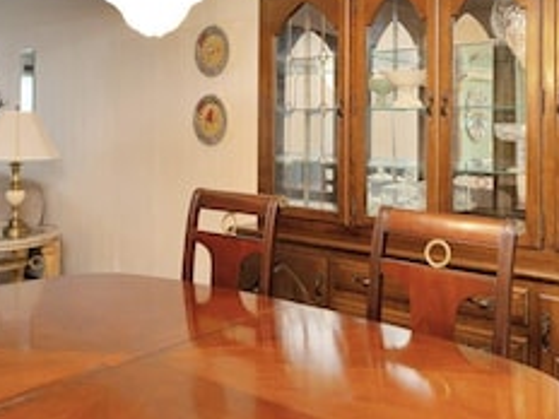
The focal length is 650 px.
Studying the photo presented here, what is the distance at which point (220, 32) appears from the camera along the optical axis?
3.26 meters

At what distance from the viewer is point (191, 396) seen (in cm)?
126

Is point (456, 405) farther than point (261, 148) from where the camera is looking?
No

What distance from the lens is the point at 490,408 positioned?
1194 millimetres

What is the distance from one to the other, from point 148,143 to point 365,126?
1.60 metres

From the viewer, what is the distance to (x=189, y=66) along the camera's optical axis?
3481 millimetres

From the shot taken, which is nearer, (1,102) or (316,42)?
(316,42)

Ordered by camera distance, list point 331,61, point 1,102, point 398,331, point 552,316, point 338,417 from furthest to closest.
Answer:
1. point 1,102
2. point 331,61
3. point 552,316
4. point 398,331
5. point 338,417

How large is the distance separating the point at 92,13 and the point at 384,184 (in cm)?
252

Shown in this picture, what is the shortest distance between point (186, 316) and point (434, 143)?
1208 mm

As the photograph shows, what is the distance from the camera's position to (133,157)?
12.9 feet

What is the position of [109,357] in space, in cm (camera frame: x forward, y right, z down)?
(146, -36, 31)

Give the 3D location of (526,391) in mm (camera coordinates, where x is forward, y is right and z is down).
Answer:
(1264, 471, 338)

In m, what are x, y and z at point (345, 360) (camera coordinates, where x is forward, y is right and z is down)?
(1.43, 0.14, 0.31)

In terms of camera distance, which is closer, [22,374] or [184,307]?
[22,374]

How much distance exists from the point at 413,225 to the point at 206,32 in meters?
1.98

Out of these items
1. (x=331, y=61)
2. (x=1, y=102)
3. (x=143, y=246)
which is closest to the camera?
(x=331, y=61)

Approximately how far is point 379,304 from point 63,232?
325cm

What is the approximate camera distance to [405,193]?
2621 millimetres

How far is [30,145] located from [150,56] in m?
0.88

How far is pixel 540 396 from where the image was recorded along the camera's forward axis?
4.07ft

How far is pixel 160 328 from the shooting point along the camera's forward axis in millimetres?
1670

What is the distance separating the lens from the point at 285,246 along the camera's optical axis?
9.61 ft
